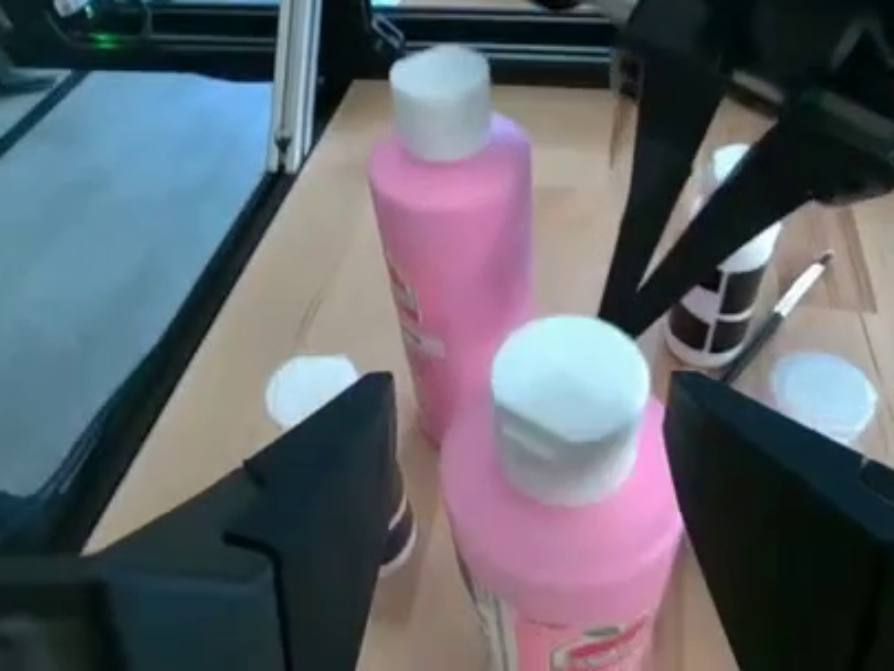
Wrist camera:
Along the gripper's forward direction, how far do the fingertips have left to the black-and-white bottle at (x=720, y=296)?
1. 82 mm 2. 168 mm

2.

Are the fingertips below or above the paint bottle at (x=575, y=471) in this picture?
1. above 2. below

1.

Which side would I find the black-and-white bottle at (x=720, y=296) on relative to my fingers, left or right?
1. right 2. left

1.

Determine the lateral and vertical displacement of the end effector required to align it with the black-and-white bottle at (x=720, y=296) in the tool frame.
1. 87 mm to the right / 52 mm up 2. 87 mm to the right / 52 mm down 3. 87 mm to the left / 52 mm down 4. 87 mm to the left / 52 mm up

2.

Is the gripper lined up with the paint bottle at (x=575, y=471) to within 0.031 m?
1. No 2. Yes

2.

